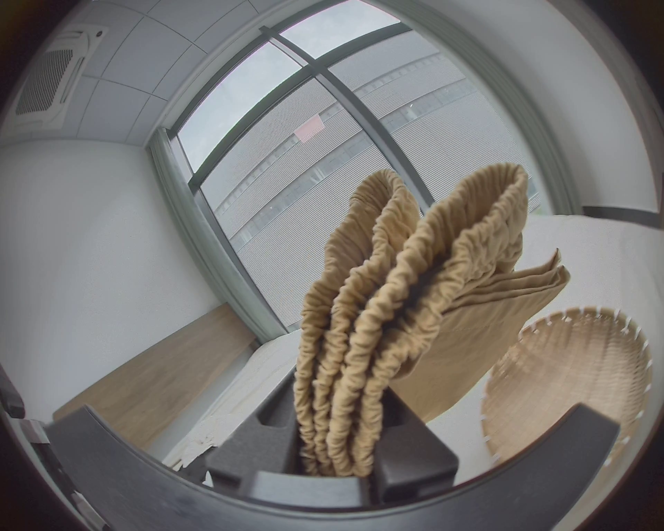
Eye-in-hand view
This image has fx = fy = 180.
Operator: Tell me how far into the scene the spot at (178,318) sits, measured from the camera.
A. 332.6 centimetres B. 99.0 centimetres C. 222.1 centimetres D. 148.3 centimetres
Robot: B.
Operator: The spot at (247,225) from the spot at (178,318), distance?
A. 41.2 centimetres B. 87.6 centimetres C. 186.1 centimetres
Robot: B.
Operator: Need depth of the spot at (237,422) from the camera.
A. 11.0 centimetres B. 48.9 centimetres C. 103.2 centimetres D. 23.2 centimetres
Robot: B.
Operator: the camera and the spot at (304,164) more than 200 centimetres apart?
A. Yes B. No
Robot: B.
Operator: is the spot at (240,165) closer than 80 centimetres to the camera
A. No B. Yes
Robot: A.
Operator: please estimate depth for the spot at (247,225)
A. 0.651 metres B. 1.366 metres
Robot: B.
